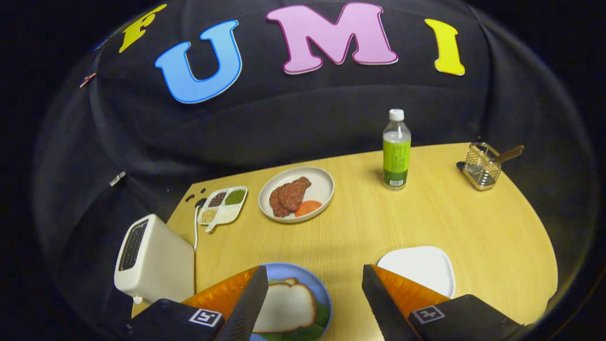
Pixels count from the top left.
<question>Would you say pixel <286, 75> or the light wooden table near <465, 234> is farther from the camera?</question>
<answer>Pixel <286, 75>.</answer>
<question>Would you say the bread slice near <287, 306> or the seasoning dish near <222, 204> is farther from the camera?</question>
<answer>The seasoning dish.</answer>
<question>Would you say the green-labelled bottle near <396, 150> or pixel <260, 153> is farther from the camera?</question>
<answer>Pixel <260, 153>.</answer>
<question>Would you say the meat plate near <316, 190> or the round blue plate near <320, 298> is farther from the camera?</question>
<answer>The meat plate.</answer>
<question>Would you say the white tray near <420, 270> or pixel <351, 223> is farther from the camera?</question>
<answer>Pixel <351, 223>.</answer>
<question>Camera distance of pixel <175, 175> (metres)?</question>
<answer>0.748 m.</answer>
